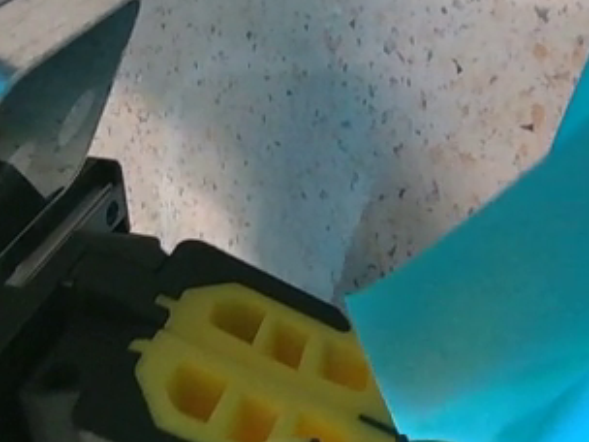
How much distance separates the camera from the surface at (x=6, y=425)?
Roughly 0.134 m.
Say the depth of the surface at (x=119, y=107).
Roughly 0.304 m.
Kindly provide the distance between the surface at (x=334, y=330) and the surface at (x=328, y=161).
Roughly 0.052 m.
